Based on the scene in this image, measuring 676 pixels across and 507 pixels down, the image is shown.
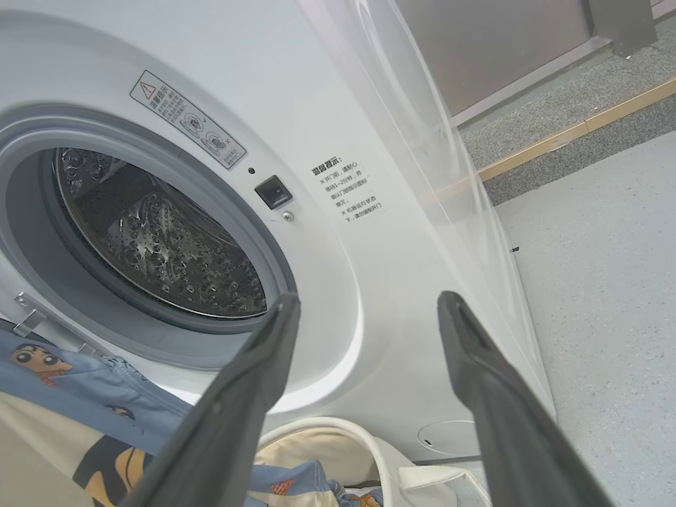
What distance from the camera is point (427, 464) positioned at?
0.495m

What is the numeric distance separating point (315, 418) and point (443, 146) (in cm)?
38.6

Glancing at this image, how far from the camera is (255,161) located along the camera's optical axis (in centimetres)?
26.1

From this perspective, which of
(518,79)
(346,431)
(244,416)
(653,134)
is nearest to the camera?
(244,416)

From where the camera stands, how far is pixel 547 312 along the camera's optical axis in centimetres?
58.4

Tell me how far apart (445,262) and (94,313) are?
442 millimetres

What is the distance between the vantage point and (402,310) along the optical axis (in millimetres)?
301

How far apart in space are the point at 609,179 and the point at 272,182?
2.651ft

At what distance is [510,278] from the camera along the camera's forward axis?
0.519 metres

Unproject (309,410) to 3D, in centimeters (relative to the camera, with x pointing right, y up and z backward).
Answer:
(-3.8, -20.8, -46.0)

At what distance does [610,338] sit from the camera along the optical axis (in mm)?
492

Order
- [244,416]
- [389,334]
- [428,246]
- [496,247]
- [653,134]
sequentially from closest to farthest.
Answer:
[244,416], [428,246], [389,334], [496,247], [653,134]

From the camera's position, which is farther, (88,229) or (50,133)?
(88,229)

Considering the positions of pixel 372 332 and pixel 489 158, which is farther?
pixel 489 158

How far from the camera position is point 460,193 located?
38.8 cm

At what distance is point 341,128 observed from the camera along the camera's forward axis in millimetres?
214

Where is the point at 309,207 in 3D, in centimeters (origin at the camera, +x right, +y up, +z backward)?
(-2.3, 3.6, -27.5)

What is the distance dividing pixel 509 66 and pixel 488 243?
2.653 feet

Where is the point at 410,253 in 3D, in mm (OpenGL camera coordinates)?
(55, 0, -261)

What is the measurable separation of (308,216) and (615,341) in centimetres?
51.3

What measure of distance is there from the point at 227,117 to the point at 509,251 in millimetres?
578

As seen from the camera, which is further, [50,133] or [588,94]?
[588,94]

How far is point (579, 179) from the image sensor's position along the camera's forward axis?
775mm
